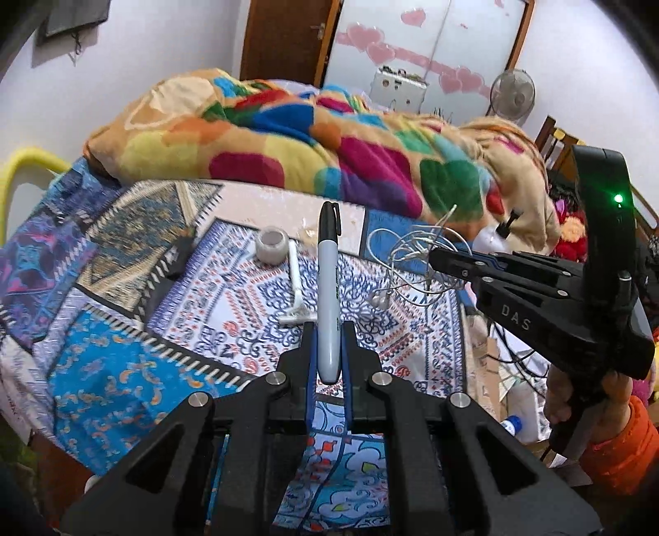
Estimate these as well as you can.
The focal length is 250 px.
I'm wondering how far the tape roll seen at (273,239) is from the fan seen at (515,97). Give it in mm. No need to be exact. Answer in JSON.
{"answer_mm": 1885}

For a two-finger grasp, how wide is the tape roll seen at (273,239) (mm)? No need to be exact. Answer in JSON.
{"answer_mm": 35}

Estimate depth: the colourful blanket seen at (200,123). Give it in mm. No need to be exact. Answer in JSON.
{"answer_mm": 405}

